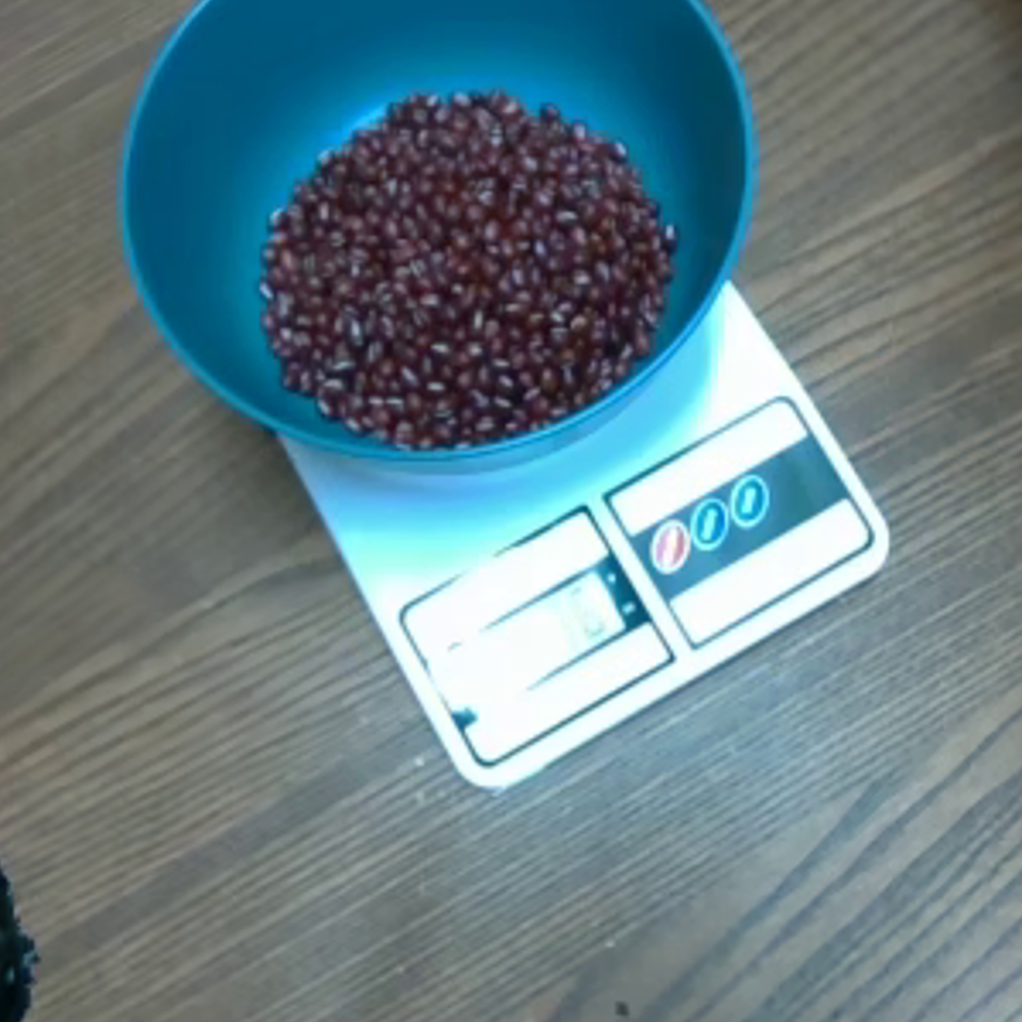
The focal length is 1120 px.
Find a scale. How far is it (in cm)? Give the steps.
Pixel: (572, 575)
Edges: (380, 623), (804, 394)
Span in the image = sqrt((804 - 380)^2 + (623 - 394)^2) = 482 px
Actual span ≈ 15.1 cm
Distance from the camera = focal length * actual span / span in the image = 1120 * 15.1 / 482 = 35.1 cm
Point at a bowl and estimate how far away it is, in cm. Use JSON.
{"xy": [398, 1], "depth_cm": 33.2}
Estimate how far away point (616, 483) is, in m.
0.347
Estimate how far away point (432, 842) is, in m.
0.340
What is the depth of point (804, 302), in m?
0.382
